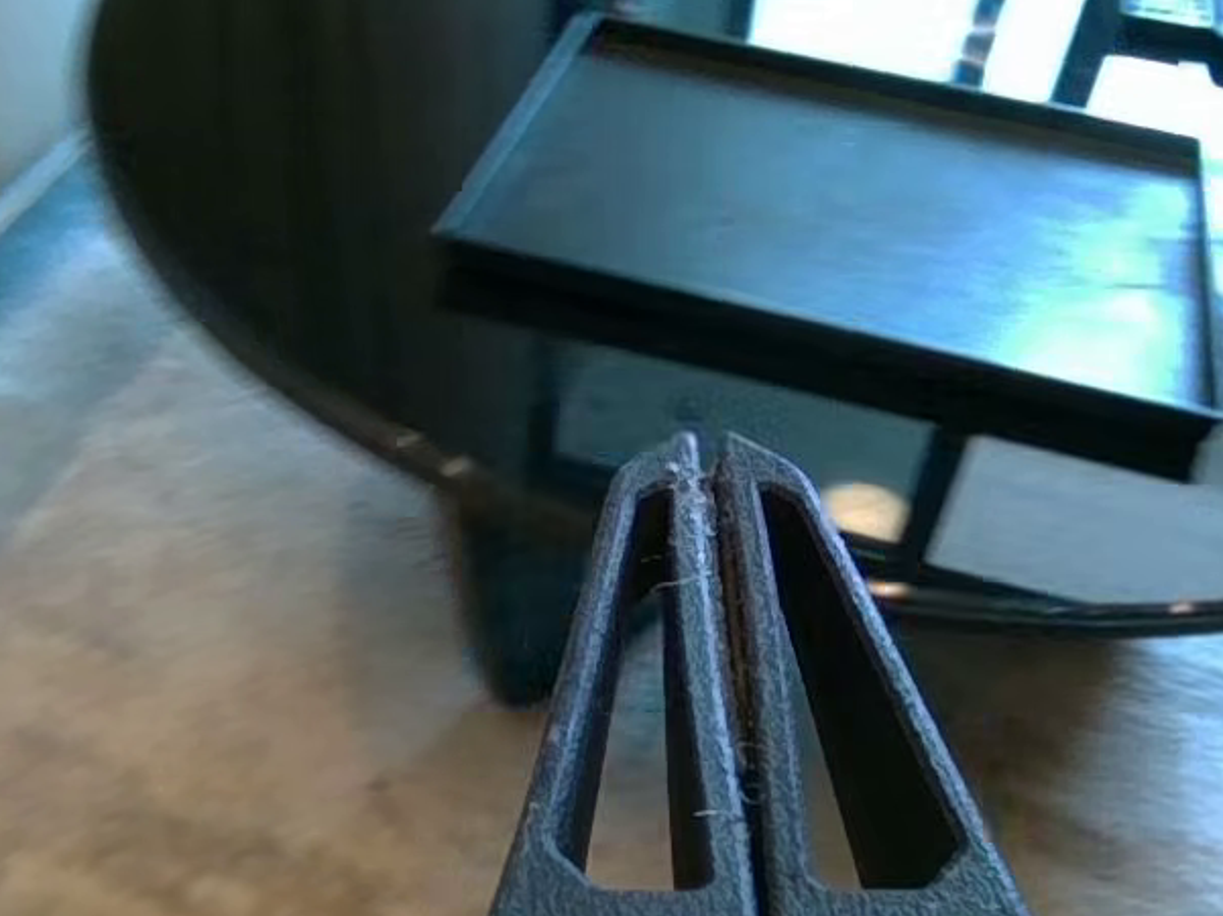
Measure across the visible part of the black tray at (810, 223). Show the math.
True span ≈ 36.6 cm
Edges: (488, 150), (1222, 317)
Apparent span = √((1222 − 488)² + (317 − 150)²) = 753 px
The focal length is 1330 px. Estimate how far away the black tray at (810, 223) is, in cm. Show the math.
Distance = focal length × true span / apparent span = 1330 × 36.6 / 753 = 64.6 cm
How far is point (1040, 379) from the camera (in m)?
0.571
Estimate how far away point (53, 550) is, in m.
1.067
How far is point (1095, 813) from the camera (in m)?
0.960
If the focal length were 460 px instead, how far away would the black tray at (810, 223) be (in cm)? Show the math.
Distance = focal length × true span / apparent span = 460 × 36.6 / 753 = 22.4 cm
